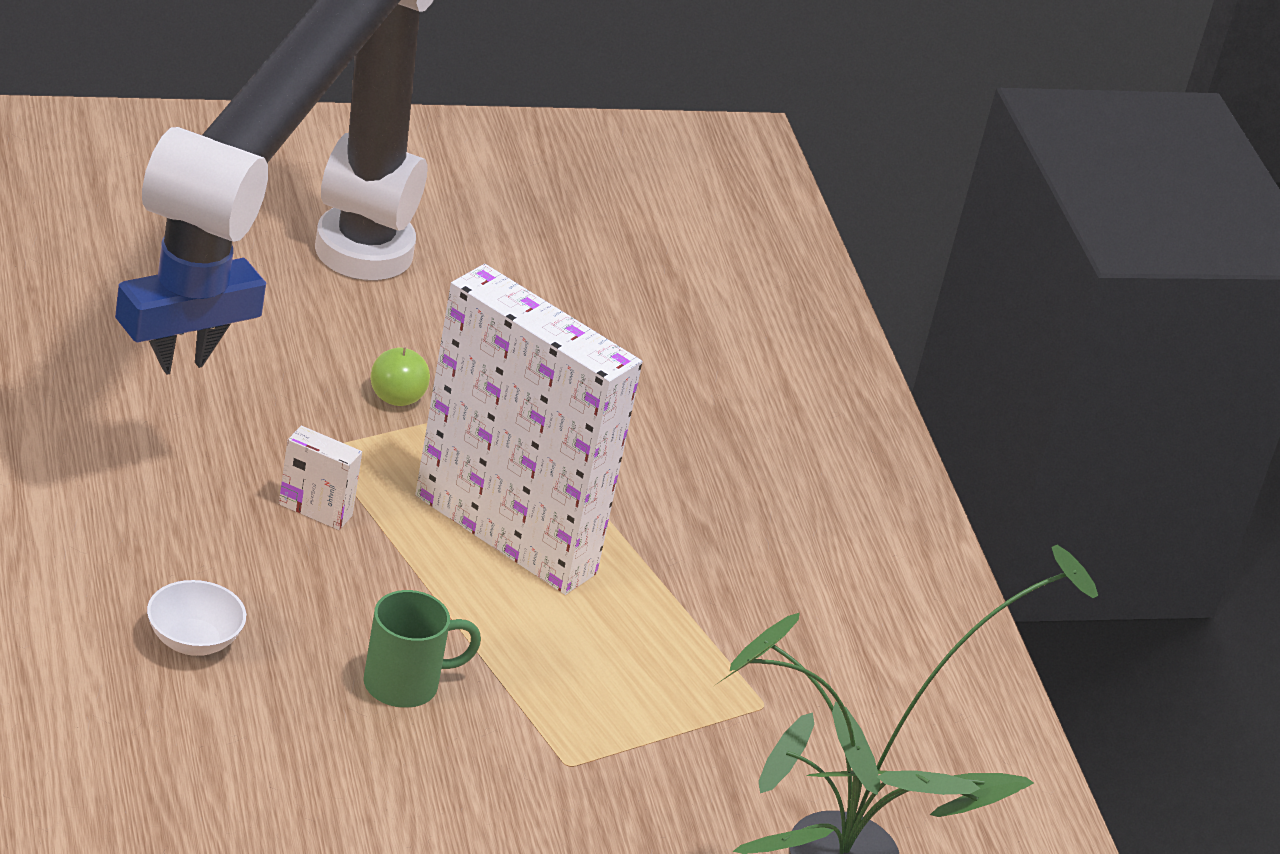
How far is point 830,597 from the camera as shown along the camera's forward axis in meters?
3.50

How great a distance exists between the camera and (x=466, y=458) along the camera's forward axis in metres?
3.44

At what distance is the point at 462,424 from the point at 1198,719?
1.70 metres

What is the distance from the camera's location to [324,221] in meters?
3.82

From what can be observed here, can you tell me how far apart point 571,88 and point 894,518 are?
7.551 ft

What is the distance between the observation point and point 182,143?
10.554ft

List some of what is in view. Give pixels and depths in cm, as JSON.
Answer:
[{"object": "bowl", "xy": [196, 616], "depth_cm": 330.5}]

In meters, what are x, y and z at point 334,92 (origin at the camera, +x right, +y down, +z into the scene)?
(-0.512, -0.560, 5.654)

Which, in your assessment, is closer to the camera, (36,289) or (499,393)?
(499,393)

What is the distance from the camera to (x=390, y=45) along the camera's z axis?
3608 millimetres

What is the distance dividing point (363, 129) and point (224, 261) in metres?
0.47

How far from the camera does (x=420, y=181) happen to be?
379.3cm

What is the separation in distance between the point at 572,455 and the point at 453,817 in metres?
0.40

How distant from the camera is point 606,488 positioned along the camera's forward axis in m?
3.38

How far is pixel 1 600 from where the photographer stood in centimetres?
328.4

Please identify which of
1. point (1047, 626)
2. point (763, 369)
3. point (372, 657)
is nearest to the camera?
point (372, 657)

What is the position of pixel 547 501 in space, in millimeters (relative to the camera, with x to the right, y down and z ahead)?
(-93, 75, 3391)

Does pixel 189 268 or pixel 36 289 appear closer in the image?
pixel 189 268
